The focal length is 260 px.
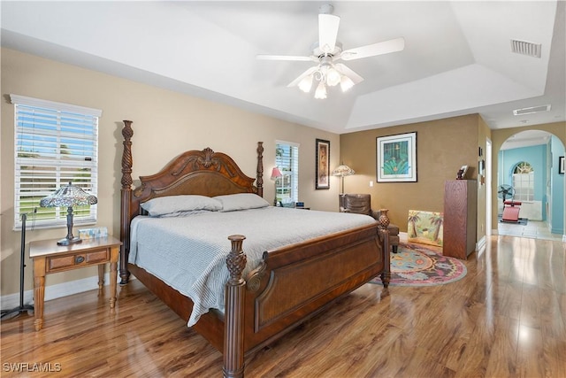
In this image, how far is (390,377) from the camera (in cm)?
167

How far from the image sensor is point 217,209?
3557 mm

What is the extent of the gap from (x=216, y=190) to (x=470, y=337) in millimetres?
3407

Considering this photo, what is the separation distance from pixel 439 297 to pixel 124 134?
4025mm

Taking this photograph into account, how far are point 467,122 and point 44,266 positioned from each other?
6.26 m

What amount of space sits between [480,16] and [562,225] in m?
6.31

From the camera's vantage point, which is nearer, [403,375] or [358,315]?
[403,375]

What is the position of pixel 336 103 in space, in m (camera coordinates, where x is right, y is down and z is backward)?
(1.06, -1.71, -5.20)

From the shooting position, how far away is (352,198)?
222 inches

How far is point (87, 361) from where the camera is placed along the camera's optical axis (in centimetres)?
180

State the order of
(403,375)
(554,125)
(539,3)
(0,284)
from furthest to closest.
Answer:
(554,125)
(0,284)
(539,3)
(403,375)

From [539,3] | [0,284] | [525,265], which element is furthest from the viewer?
[525,265]

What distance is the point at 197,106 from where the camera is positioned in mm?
3936

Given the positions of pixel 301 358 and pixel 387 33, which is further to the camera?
pixel 387 33

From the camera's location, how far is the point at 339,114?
5551mm

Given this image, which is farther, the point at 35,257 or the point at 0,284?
the point at 0,284

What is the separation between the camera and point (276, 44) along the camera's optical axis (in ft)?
11.1

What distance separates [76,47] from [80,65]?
1.31 ft

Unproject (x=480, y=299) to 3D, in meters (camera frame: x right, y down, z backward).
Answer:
(2.09, 1.17, -2.77)

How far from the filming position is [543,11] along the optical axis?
84.7 inches

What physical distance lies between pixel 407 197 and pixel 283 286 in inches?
184

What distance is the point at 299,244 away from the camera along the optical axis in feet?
6.34

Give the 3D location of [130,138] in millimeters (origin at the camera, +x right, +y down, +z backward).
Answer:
(-1850, -611, -3170)
